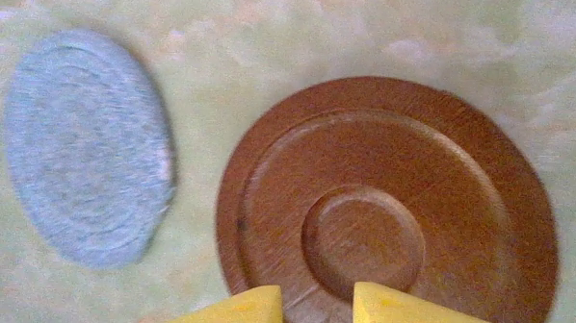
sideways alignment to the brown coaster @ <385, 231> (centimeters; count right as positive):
2.2
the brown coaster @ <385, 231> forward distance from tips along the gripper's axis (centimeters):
2.9
